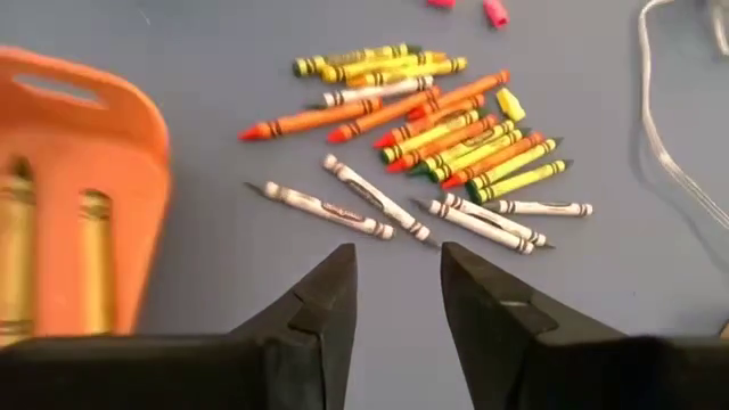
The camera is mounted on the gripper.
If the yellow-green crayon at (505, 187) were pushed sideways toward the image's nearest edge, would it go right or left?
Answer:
right
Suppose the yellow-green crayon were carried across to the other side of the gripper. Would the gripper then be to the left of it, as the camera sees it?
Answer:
no
